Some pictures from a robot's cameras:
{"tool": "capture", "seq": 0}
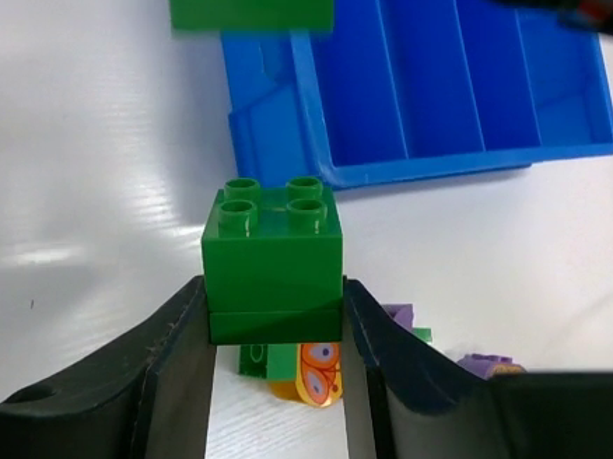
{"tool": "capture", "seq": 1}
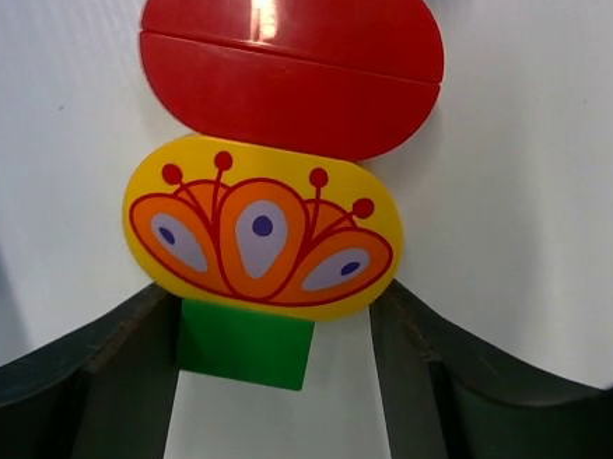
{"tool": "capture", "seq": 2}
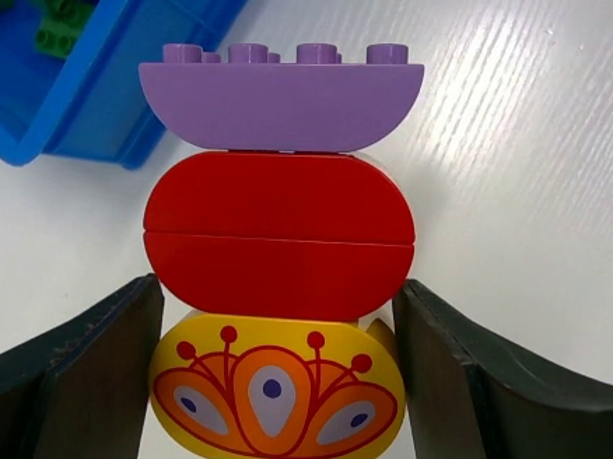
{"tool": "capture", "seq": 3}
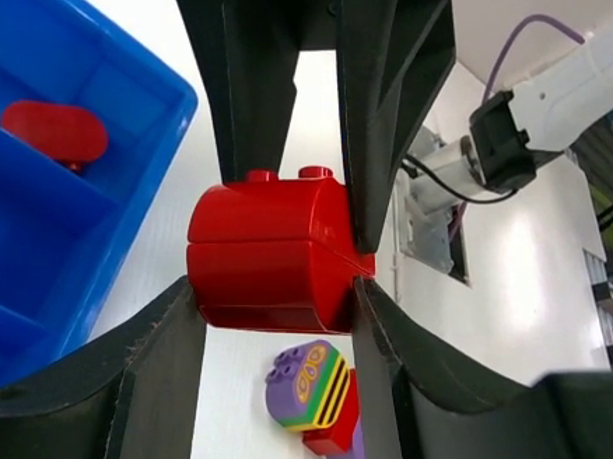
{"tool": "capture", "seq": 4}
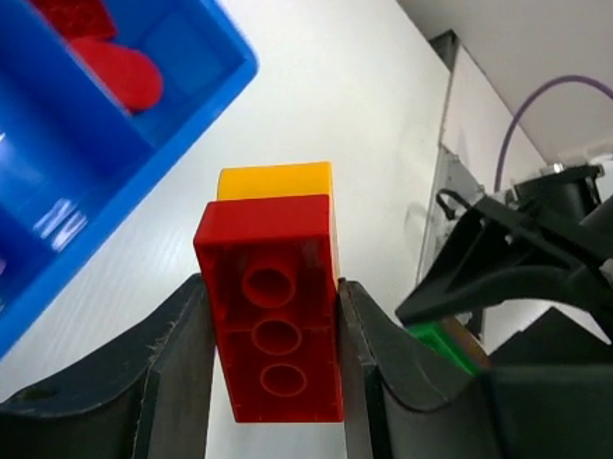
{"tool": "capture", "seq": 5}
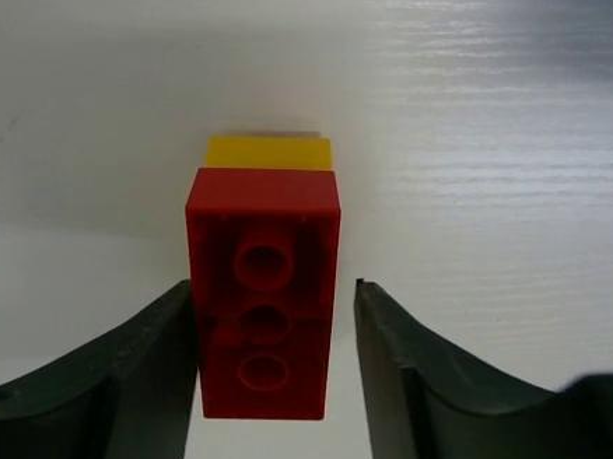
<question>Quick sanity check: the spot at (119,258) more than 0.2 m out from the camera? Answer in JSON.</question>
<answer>{"answer": false}</answer>
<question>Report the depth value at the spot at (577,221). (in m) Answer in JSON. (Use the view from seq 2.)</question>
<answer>{"answer_m": 0.24}</answer>
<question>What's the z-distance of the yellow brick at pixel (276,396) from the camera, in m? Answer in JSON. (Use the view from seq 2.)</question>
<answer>{"answer_m": 0.13}</answer>
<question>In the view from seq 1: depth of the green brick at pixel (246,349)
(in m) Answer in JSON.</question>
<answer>{"answer_m": 0.13}</answer>
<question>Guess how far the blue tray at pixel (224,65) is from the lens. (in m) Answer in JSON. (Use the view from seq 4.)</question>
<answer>{"answer_m": 0.34}</answer>
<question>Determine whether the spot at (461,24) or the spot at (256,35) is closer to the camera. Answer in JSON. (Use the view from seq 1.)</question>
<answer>{"answer": "spot at (256,35)"}</answer>
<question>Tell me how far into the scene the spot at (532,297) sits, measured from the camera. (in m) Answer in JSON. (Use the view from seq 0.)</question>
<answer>{"answer_m": 0.51}</answer>
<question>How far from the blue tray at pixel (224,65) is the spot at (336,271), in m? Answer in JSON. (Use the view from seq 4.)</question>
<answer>{"answer_m": 0.24}</answer>
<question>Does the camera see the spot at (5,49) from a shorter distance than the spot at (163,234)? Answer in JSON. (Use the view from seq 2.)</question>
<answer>{"answer": false}</answer>
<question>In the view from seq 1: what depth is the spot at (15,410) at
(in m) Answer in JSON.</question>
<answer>{"answer_m": 0.06}</answer>
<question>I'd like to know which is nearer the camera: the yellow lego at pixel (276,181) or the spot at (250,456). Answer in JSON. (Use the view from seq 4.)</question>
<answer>{"answer": "yellow lego at pixel (276,181)"}</answer>
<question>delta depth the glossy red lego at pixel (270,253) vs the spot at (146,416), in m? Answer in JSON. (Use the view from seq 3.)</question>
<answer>{"answer_m": 0.03}</answer>
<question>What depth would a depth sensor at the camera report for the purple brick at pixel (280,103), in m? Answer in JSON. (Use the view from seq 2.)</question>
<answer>{"answer_m": 0.12}</answer>
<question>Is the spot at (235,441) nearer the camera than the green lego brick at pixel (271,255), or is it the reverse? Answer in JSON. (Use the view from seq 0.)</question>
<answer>{"answer": "green lego brick at pixel (271,255)"}</answer>
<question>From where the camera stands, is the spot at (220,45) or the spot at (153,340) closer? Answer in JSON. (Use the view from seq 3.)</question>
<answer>{"answer": "spot at (153,340)"}</answer>
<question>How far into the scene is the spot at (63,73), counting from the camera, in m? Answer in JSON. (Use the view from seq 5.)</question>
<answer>{"answer_m": 0.14}</answer>
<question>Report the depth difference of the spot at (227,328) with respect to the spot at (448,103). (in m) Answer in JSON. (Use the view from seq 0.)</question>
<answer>{"answer_m": -0.27}</answer>
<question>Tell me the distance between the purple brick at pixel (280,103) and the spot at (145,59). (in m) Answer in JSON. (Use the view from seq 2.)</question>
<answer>{"answer_m": 0.15}</answer>
